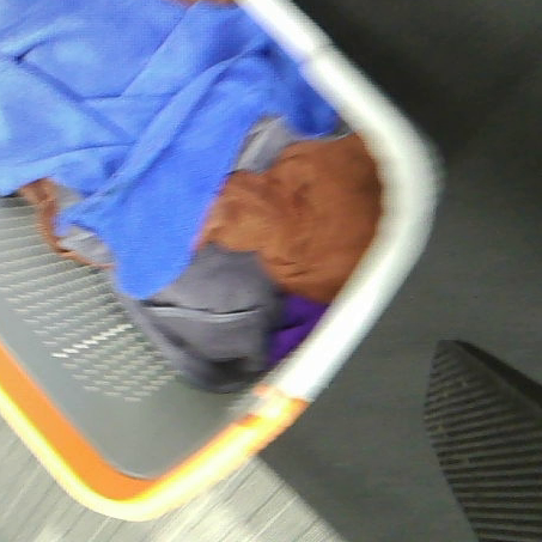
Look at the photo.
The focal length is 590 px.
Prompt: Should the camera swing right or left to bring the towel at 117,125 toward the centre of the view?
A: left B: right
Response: A

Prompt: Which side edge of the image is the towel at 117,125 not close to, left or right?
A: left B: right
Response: B

